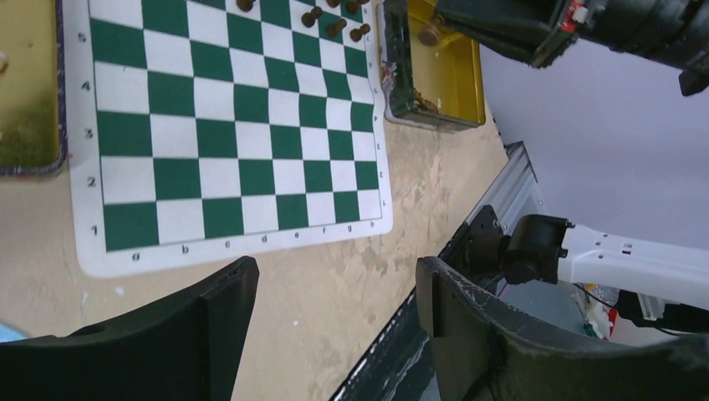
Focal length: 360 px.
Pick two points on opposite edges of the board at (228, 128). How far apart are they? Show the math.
Physical size ≈ 33.4 cm
Edges: (69, 140), (382, 117)
Size in pixels = √((382 - 69)² + (140 - 117)²) = 314 px
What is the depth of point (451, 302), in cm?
10.5
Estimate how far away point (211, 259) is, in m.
0.33
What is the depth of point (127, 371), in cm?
6.4
